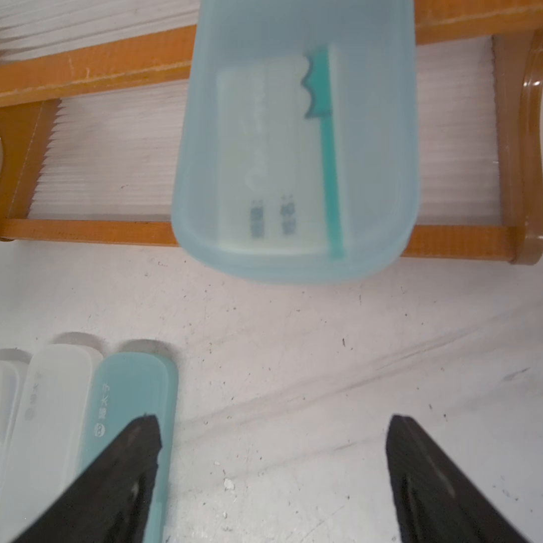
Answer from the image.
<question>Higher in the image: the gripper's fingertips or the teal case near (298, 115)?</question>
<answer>the teal case near (298, 115)</answer>
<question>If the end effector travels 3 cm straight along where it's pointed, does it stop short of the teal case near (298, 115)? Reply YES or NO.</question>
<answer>YES</answer>
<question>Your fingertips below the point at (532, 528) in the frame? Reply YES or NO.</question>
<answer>NO</answer>
